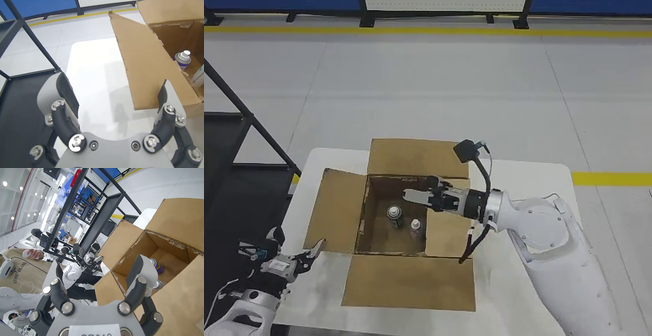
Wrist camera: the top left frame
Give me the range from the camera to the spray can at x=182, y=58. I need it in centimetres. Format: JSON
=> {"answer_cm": 23.5}
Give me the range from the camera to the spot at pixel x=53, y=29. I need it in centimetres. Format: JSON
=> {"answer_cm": 180.4}
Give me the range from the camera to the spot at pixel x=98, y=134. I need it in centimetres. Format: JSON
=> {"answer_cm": 28.2}
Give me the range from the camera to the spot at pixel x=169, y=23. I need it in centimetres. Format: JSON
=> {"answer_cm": 24.8}
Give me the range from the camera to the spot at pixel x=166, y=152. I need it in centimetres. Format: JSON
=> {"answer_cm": 23.3}
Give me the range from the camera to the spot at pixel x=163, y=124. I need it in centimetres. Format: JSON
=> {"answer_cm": 7.1}
